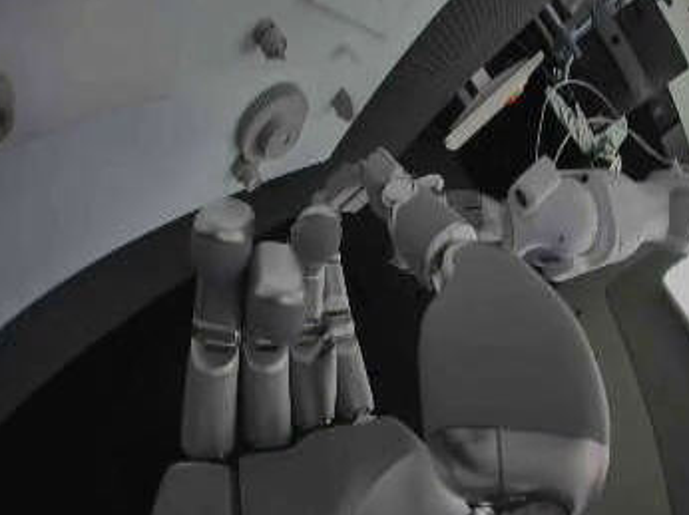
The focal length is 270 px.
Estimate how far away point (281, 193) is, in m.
0.345
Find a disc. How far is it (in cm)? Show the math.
Position in the image: (271, 118)
Endpoints: (253, 159), (290, 86)
Apparent size = √((290 − 253)² + (159 − 86)²) = 82 px
Actual size ≈ 5.3 cm
Depth = focal length × actual size ÷ apparent size = 270 × 5.3 ÷ 82 = 17.5 cm
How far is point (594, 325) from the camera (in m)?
1.774
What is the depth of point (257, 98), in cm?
15.9
